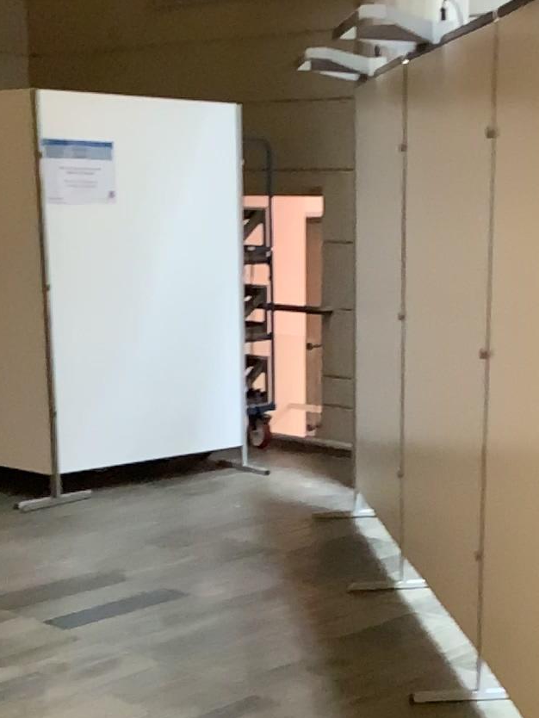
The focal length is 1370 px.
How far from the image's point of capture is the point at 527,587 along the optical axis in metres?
3.42

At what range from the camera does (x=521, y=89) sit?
11.6 feet

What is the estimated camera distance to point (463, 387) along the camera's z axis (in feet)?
13.7

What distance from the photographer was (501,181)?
371 cm

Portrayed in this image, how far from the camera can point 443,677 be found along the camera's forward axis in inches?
166
